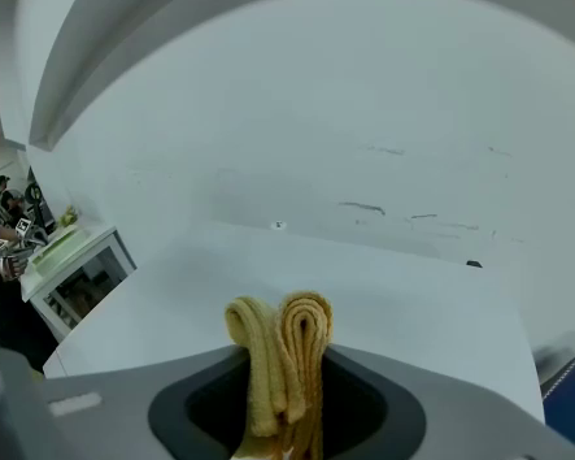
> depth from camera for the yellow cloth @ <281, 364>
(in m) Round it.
Approx. 0.08m
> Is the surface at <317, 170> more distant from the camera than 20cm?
Yes
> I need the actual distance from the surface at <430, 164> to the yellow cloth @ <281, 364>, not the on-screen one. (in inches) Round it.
Approx. 12in
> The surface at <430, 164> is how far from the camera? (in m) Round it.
Approx. 0.24m
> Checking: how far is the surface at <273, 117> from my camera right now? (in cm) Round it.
Approx. 31cm
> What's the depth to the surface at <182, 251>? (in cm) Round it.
Approx. 25cm
